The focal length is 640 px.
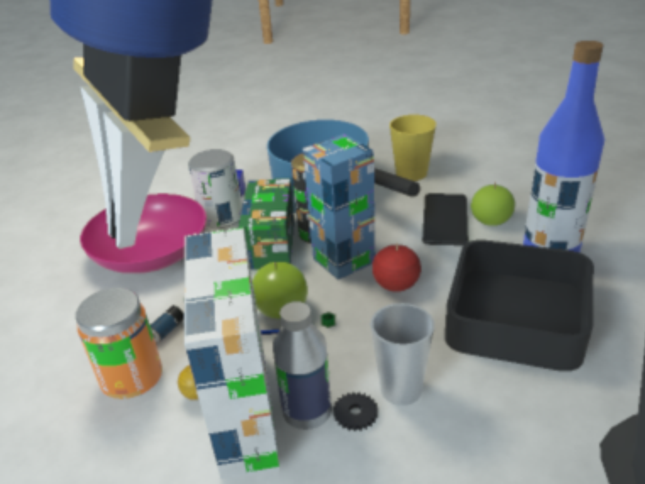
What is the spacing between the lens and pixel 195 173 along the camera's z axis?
3.235 feet

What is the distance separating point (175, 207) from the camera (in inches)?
41.02

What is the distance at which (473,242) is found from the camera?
34.28 inches

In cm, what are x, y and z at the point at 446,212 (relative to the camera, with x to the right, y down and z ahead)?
(19.5, -4.6, 101.9)

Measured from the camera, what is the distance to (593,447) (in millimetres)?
654

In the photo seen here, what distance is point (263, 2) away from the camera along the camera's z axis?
1.740 metres

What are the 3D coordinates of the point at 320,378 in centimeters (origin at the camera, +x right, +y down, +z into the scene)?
(-0.2, 14.2, 65.8)

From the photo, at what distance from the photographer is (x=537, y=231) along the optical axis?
868 millimetres

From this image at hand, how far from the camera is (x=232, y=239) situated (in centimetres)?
66.0

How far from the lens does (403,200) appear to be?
3.519 ft

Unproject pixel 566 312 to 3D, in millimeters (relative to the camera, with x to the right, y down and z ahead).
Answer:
(310, 90, 819)

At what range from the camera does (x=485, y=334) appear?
746 mm
